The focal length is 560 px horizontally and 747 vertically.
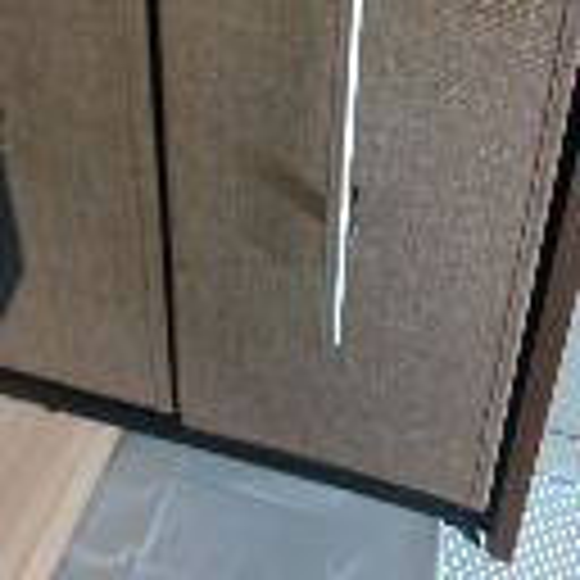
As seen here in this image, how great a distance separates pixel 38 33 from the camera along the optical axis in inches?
12.09

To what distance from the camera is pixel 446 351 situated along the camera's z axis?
1.002 ft

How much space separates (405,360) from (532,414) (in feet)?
0.247

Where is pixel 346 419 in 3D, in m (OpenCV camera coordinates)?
(0.034, 0.059, 0.338)

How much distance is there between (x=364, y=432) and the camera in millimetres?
339

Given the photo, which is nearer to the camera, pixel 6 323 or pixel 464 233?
pixel 464 233

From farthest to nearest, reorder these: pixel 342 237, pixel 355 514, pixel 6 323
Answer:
1. pixel 355 514
2. pixel 6 323
3. pixel 342 237

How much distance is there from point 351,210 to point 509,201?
76 mm

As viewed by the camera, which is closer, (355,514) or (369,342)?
(369,342)

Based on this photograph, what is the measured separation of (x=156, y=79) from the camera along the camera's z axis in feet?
0.988

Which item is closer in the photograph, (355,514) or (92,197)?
(92,197)

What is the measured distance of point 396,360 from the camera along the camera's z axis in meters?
0.315

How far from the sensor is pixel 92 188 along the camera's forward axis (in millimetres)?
330

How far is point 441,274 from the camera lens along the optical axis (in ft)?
0.954

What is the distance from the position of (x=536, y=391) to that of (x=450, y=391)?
47 millimetres

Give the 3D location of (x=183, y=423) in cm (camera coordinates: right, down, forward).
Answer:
(-7.2, 6.8, 37.8)

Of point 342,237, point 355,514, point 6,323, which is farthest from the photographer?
point 355,514

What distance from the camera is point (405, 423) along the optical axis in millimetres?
329

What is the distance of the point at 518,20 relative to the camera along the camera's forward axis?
24.3 cm

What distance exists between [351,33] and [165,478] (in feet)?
2.201

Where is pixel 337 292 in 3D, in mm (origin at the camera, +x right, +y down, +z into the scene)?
(23, 1, 278)

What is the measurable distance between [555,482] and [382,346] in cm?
68.0

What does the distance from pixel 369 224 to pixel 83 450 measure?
0.569 meters
